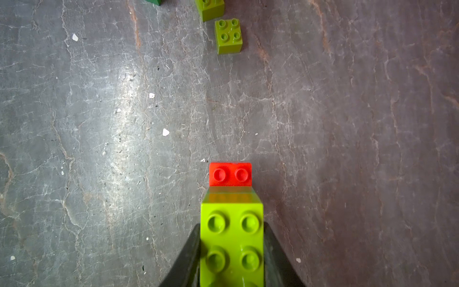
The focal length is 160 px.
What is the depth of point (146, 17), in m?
0.215
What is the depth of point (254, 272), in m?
0.077
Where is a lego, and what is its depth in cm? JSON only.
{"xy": [228, 35], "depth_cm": 20.6}
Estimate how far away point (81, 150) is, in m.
0.199
